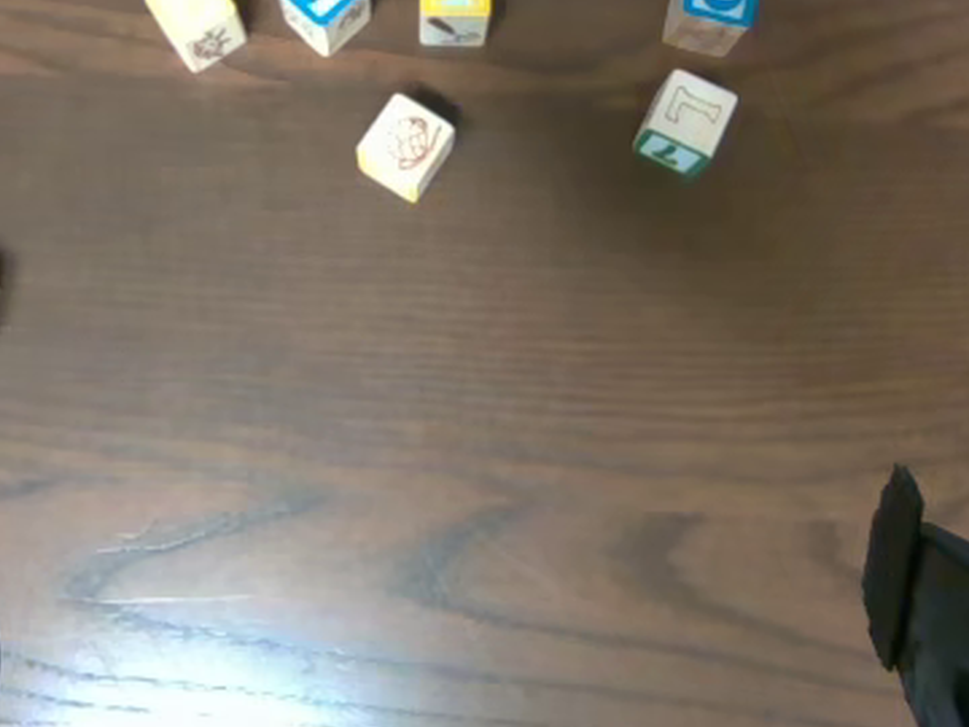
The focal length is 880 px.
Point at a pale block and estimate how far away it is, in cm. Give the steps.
Position in the image: (405, 146)
Edges: (380, 184), (430, 110)
Span in the image = √((430 - 380)² + (184 - 110)²) = 89 px
Physical span ≈ 3.7 cm
Distance = focal length · physical span / span in the image = 880 · 3.7 / 89 = 36.6 cm
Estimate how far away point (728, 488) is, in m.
0.37
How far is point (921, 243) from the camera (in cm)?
39.1
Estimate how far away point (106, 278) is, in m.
0.38
